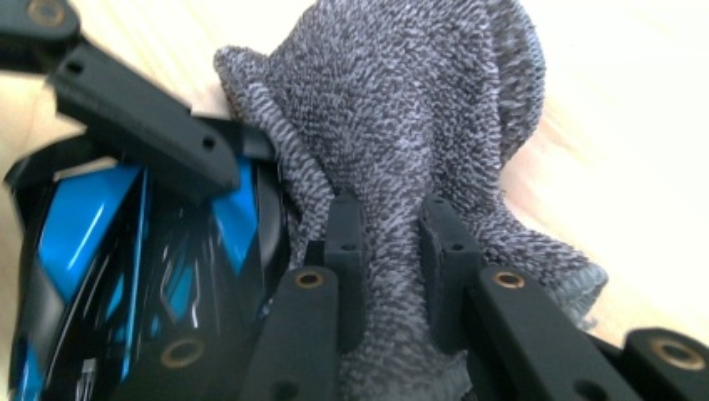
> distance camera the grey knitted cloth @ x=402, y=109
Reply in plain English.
The grey knitted cloth @ x=402, y=109 is at a depth of 0.084 m.
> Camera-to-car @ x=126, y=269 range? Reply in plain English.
The camera is separated from the car @ x=126, y=269 by 0.085 m.
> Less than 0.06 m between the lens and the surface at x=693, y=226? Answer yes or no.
no
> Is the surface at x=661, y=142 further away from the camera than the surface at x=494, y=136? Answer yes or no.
yes
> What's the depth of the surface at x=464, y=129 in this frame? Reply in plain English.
The depth of the surface at x=464, y=129 is 0.089 m.
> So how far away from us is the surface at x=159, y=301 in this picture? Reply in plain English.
The surface at x=159, y=301 has a depth from the camera of 0.077 m.
